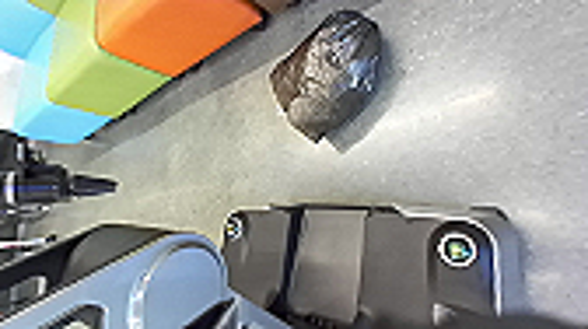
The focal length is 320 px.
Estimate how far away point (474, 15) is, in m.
0.826
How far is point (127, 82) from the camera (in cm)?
147.9
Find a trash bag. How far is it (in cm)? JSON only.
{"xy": [330, 78], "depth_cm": 86.3}
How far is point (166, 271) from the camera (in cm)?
28.4
